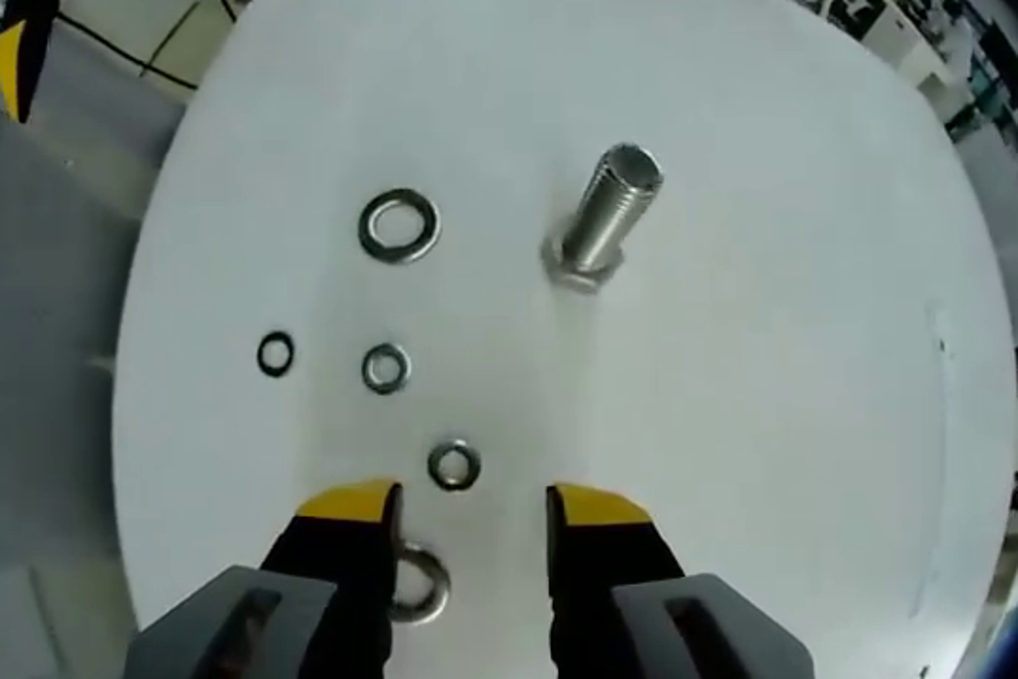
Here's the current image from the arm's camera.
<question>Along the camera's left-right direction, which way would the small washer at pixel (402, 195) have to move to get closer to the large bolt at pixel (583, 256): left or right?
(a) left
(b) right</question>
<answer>b</answer>
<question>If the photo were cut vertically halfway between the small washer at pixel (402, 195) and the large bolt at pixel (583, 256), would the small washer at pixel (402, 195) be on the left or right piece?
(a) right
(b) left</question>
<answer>b</answer>
